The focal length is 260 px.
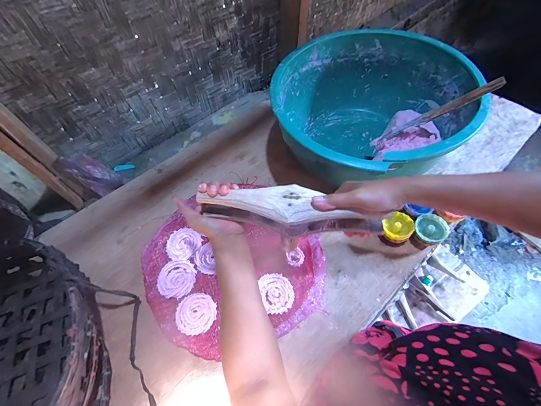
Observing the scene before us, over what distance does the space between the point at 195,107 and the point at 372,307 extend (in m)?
0.795

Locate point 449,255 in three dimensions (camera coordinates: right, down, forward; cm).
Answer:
(76.7, 22.3, 111.7)

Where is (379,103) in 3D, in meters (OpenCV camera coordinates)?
(0.321, -0.292, 0.767)

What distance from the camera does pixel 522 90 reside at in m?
1.367

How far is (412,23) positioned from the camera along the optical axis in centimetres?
123.5

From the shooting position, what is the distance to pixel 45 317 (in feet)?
1.564

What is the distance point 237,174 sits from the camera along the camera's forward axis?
69.4 centimetres

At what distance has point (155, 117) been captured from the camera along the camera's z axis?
818 mm

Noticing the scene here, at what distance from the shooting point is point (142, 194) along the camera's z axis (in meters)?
0.683

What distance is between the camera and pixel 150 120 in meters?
0.812

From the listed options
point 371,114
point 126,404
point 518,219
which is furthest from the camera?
point 371,114

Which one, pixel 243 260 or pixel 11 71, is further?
pixel 11 71

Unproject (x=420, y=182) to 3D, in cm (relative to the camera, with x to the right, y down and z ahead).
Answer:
(19.8, -2.7, 34.6)

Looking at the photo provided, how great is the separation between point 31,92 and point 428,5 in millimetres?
1621

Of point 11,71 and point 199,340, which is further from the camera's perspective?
point 11,71

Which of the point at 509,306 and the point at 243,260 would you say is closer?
the point at 243,260

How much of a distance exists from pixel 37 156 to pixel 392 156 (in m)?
0.768

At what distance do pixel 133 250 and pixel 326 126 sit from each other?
60.7 centimetres

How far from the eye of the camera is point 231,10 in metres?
0.768

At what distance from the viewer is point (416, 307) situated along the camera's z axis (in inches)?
40.29

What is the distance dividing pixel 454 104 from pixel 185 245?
619 mm

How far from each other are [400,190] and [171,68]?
720 mm

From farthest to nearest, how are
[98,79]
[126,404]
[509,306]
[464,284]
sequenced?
[509,306], [464,284], [98,79], [126,404]
